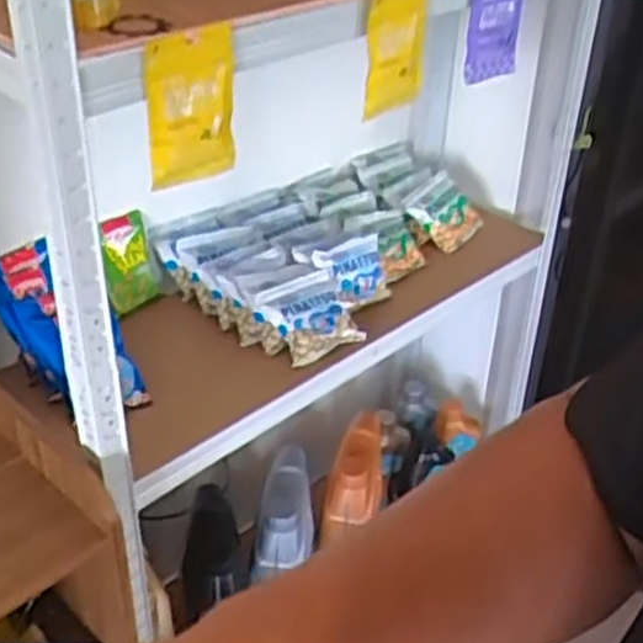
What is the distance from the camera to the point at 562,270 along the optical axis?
1.704 m

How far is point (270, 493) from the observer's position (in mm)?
1720

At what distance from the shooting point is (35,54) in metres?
0.802

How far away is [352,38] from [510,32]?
283 millimetres

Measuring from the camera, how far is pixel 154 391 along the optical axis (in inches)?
59.25

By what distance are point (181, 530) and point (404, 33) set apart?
3.237 ft

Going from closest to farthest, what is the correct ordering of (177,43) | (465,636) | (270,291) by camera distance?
(465,636) → (177,43) → (270,291)

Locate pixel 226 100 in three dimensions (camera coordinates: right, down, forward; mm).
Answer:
(-103, -239, 1002)

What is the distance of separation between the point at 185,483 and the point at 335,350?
1.185ft

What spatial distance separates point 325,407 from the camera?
5.447 feet

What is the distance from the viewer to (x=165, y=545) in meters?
1.623

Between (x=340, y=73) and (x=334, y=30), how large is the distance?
0.144 m

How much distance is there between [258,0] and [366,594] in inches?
42.03

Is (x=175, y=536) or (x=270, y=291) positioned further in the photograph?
(x=175, y=536)

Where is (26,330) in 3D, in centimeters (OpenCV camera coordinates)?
(-38.5, 1.2, 122.8)

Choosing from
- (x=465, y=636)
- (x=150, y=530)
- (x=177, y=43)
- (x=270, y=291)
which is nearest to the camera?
(x=465, y=636)

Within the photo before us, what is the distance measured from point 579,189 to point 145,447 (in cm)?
87.5

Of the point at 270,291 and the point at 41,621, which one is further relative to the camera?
the point at 270,291

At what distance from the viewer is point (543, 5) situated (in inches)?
49.77

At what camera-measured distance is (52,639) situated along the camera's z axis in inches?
45.57

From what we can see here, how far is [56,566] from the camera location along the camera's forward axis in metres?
0.929

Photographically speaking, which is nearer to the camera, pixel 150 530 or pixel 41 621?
pixel 41 621

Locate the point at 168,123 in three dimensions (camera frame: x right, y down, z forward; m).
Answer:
(-0.165, -0.213, 1.004)
